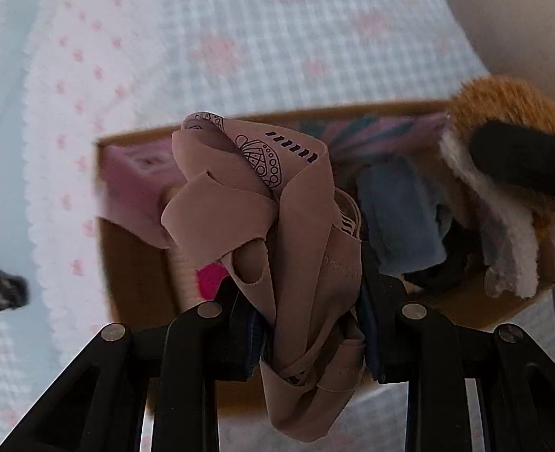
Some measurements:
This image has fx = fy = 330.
Question: Of point (x=245, y=404) and point (x=362, y=309), which lies nearer to the camera?
[a] point (x=245, y=404) [b] point (x=362, y=309)
Answer: [b] point (x=362, y=309)

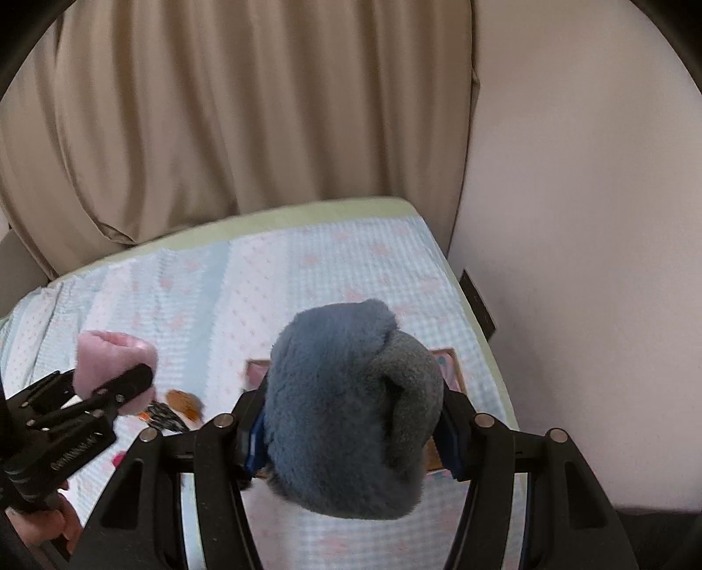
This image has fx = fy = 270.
Question: Of point (x=232, y=323) and point (x=492, y=320), which lies nearer to the camera?
[a] point (x=232, y=323) [b] point (x=492, y=320)
Answer: [a] point (x=232, y=323)

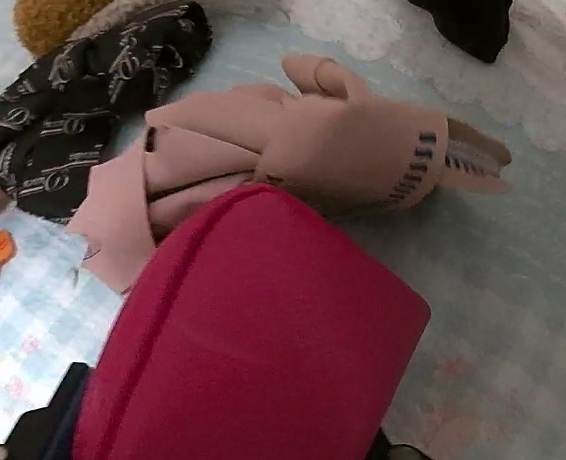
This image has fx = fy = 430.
Question: Of point (x=46, y=26) and point (x=460, y=400), which lies nearer to the camera?
[a] point (x=46, y=26) [b] point (x=460, y=400)
Answer: [b] point (x=460, y=400)

